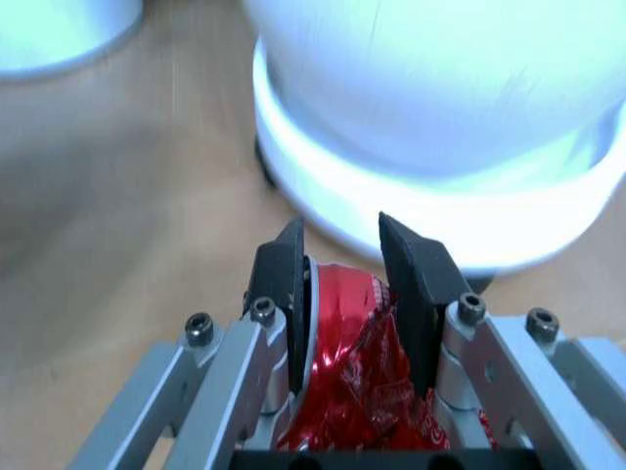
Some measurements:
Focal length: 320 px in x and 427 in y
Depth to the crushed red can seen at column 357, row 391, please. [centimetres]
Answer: roughly 10 centimetres
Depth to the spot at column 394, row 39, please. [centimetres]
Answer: roughly 17 centimetres
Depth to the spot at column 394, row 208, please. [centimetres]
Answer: roughly 24 centimetres
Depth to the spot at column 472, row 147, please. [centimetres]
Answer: roughly 20 centimetres
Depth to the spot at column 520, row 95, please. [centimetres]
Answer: roughly 17 centimetres
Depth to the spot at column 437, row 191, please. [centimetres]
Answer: roughly 23 centimetres
